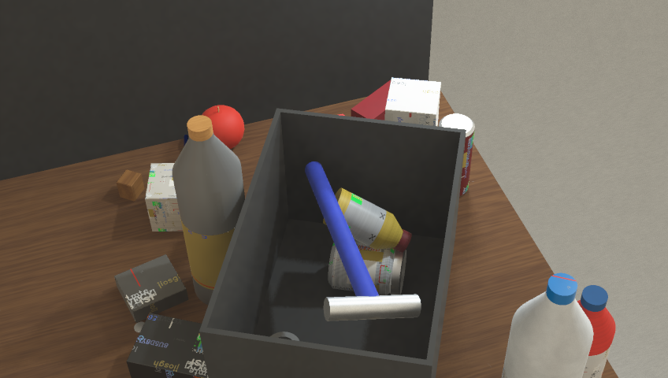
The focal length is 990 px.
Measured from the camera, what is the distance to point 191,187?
4.035 feet

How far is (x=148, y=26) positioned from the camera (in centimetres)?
153.1

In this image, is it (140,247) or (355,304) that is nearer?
(355,304)

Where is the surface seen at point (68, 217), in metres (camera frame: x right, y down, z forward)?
(-0.408, 0.044, 1.523)

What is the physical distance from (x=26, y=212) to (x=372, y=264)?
1.847ft

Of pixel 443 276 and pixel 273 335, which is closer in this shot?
pixel 443 276

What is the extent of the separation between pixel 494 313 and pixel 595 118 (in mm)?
1553

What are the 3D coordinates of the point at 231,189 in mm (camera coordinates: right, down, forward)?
(-128, 1, 1246)

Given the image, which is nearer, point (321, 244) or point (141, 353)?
point (141, 353)

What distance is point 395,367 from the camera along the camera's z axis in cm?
107.7

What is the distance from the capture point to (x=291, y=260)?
57.13 inches

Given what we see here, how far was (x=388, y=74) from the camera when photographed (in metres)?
1.76

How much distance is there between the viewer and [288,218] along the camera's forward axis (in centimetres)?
150.7

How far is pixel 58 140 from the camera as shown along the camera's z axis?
64.17 inches

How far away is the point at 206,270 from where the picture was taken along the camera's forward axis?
52.75 inches

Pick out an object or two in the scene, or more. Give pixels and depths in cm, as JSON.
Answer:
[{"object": "bottle", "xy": [207, 201], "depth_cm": 124.0}, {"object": "box", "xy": [151, 287], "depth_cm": 139.0}]

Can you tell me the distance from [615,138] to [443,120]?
141.8cm

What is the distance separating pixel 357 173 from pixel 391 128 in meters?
0.10
